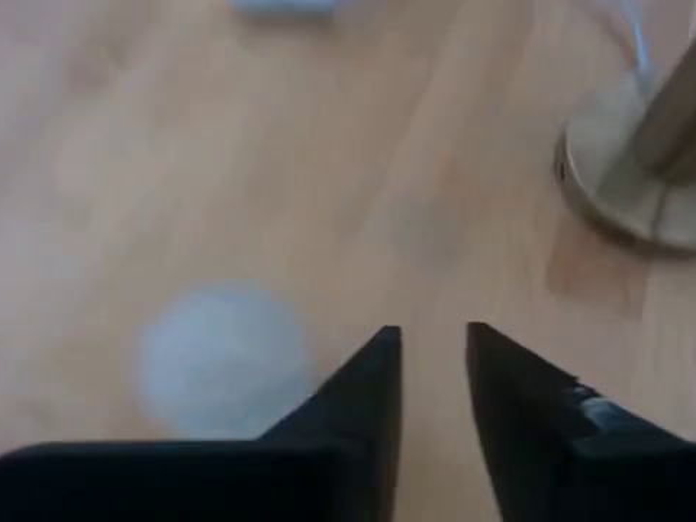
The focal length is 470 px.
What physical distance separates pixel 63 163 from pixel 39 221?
1.40 inches

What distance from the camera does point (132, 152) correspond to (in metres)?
0.26

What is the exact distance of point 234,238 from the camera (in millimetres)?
232

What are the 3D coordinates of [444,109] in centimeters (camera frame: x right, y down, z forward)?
(5.3, -8.2, 25.1)

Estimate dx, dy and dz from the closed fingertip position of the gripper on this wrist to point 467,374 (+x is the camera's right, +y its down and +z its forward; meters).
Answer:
(0.030, 0.027, 0.083)

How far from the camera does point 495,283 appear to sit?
20.7 centimetres

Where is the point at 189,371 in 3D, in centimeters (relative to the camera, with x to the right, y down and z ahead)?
(-6.7, 4.8, 20.7)

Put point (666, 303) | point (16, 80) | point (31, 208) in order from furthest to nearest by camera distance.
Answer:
point (16, 80)
point (31, 208)
point (666, 303)

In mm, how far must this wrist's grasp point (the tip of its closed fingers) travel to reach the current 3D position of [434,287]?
103

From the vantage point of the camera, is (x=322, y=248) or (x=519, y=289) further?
(x=322, y=248)

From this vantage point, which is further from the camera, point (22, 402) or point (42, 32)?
point (42, 32)

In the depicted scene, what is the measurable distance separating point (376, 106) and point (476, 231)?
92 millimetres

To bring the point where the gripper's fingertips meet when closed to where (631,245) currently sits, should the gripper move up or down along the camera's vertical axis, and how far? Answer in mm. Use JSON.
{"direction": "up", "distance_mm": 27}

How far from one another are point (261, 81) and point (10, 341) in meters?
0.18

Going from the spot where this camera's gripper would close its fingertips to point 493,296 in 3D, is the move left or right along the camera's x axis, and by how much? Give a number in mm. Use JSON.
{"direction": "right", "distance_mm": 45}

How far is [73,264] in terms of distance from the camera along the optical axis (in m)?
0.24

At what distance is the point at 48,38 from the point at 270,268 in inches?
8.83

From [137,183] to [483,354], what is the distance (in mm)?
221

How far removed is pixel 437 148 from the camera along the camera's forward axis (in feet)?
0.79

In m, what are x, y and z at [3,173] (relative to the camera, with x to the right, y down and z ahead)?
(-0.183, -0.047, 0.266)

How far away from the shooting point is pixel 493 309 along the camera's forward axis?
0.20 m

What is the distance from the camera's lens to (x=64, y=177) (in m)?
0.26

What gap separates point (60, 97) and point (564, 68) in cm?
29.0

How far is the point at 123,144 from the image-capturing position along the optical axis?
265 mm

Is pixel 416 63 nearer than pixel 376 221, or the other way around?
pixel 376 221

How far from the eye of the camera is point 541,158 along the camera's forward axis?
0.23m

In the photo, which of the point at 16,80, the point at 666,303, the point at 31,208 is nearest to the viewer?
the point at 666,303
